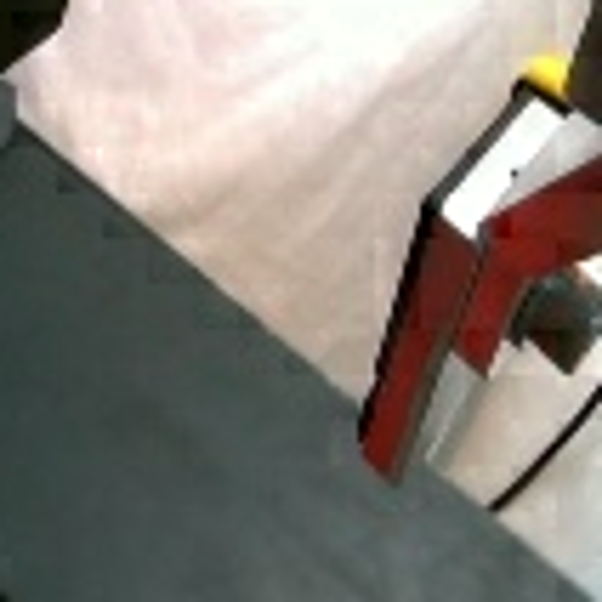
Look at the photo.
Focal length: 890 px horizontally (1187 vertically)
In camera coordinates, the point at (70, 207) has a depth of fifty-five centimetres.
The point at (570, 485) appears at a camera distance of fifty-four centimetres.
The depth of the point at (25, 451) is forty-four centimetres.
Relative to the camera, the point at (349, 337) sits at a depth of fifty-eight centimetres.
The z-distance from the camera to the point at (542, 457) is fifty-five centimetres.
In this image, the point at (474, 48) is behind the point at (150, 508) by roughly sixteen centimetres.
